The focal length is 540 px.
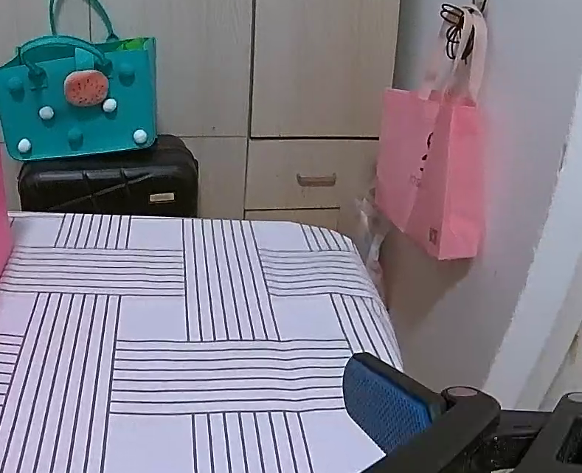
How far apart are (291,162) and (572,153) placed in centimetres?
73.7

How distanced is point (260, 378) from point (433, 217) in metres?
0.620

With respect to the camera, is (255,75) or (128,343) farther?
(255,75)

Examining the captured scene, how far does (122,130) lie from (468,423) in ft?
3.275

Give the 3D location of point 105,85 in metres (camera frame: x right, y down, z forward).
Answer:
(-0.325, -0.274, 0.927)

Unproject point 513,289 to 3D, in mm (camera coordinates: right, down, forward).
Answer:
(352, 80, 810)

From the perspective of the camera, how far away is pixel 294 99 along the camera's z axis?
4.039 ft

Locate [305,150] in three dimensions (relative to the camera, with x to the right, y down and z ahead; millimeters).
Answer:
(38, -203, 1301)

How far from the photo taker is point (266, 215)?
1360 mm

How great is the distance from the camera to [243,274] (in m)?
0.502

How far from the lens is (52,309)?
0.418 metres

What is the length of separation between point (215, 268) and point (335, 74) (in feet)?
2.763

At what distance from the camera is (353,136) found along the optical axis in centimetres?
131.6

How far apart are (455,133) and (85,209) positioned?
0.676m

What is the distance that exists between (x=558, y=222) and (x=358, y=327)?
44.6cm

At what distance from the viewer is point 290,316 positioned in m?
0.457

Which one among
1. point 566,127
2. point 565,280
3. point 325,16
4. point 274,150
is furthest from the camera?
point 274,150

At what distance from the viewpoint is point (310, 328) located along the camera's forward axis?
1.473 feet

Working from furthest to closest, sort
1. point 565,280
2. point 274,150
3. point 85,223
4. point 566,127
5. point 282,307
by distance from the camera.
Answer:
point 274,150 → point 565,280 → point 566,127 → point 85,223 → point 282,307

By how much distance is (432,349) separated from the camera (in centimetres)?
108.0

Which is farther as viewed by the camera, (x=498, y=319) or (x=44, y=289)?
(x=498, y=319)

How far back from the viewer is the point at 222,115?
3.953ft
